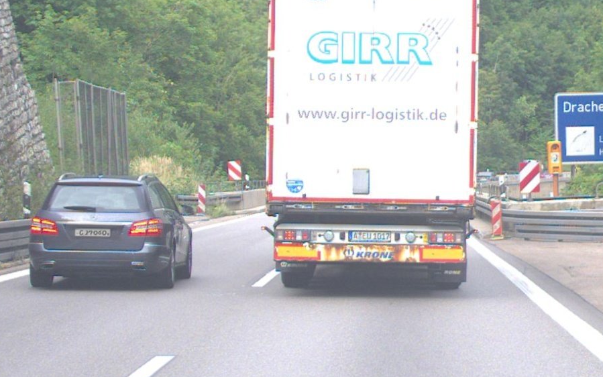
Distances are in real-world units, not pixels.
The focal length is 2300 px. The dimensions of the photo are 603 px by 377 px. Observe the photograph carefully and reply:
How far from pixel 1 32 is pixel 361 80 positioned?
2156cm

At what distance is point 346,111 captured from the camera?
26964 mm

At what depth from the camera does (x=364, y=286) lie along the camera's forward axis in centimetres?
3024

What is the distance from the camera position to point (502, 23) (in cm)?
2649

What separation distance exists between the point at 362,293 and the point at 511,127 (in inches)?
119

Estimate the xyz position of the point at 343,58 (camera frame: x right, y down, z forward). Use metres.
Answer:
(0.49, -1.51, 26.96)

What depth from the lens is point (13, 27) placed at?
49.0 metres

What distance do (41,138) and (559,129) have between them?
14.8 metres

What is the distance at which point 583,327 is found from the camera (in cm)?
2269

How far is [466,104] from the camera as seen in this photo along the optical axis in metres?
26.9

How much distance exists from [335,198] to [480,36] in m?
2.55

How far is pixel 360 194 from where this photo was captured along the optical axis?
27.2 metres

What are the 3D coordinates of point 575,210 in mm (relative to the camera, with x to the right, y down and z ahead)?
(6417, 503, 53642)

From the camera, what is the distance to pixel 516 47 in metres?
26.8

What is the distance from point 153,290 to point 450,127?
433 centimetres

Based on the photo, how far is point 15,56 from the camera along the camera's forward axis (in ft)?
160

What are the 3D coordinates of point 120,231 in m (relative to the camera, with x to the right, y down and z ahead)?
(-2.22, 0.52, 28.31)
